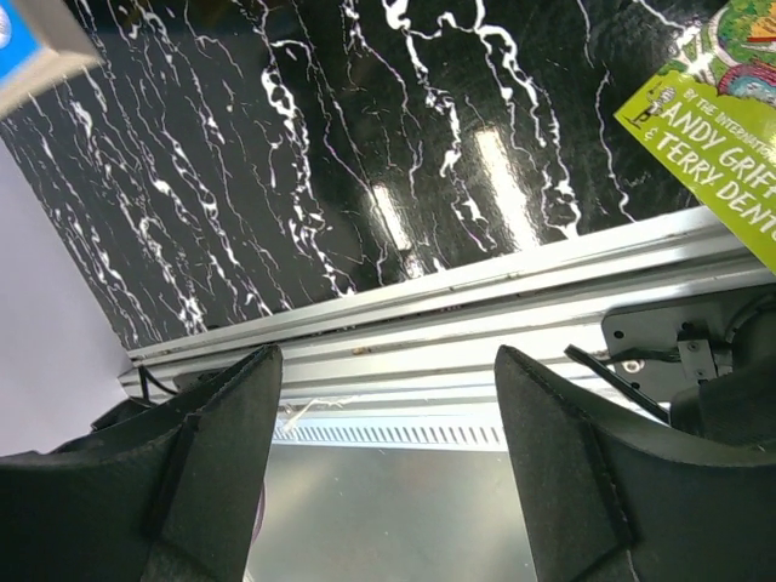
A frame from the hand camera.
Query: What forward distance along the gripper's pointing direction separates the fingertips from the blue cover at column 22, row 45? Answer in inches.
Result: 7.2 inches.
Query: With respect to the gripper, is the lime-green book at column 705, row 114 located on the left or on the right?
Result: Right.
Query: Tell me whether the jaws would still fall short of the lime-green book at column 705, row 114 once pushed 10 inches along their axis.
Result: Nope.
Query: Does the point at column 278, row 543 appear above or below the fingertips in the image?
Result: Below.
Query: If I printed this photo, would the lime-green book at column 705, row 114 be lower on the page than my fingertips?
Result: Nope.
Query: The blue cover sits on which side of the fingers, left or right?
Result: Left.
